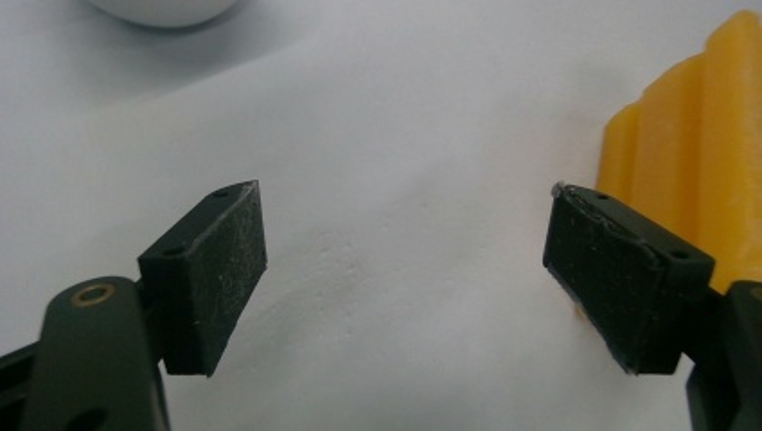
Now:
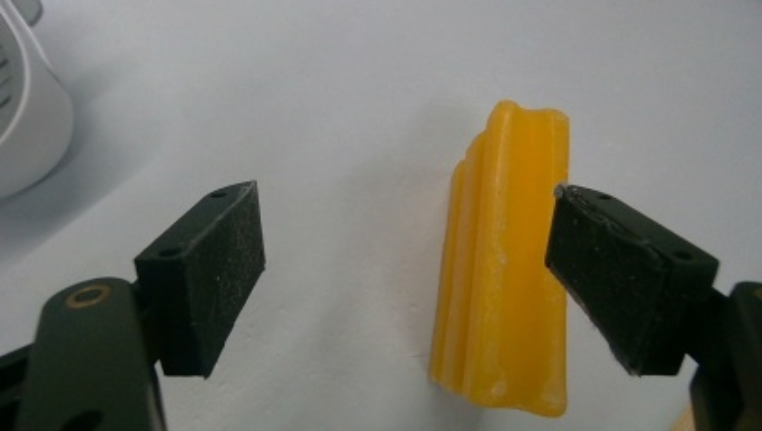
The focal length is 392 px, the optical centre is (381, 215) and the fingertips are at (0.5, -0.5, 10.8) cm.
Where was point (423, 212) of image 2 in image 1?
[574, 153]
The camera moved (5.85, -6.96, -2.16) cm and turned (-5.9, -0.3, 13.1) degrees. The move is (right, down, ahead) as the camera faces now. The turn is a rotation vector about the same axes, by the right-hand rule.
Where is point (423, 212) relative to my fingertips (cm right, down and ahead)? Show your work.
Match in image 1: (574, 153)
Lens distortion: small
Corrected for the turn = (574, 153) rotated by (5.9, 0.3, -13.1) degrees = (558, 67)
Shift in y = 67 - 212 = -145 px
Pixels from centre = 67 - 215 = -148 px
Depth = (focal length · move down - pixels from centre · move ahead) / shift = (392 · (-6.96) - (-148) · (-2.16)) / (-145) = (-2728.32 - 319.68) / (-145) = -3048 / (-145) = 21.0 cm
Right of the camera = (x - centre x) · depth / focal length = (423 - 381) · 21.0 / 392 = 2.2 cm
Down from the camera = (y - centre y) · depth / focal length = (212 - 215) · 21.0 / 392 = -0.2 cm
Offset = (right, down, depth) - fingertips = (2.2, -0.2, 21.0) - (0.5, -0.5, 10.8) = (1.7, 0.3, 10.2) cm
If I closed now, would that point be between the fingertips? no
